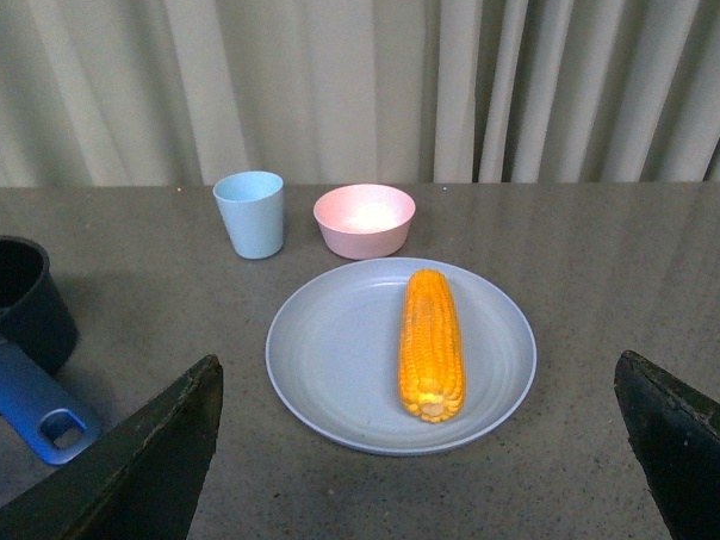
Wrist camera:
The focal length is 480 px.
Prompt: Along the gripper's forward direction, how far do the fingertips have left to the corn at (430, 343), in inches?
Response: Roughly 8.1 inches.

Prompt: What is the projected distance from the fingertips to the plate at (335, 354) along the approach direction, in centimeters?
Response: 24.0 centimeters or so.

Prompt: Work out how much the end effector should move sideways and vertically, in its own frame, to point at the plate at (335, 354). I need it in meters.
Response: Go 0.046 meters left and 0.208 meters down.

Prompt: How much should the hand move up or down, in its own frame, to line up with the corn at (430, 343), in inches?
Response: Go 6.6 inches down.

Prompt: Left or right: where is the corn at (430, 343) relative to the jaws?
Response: Pretty sure it's right.

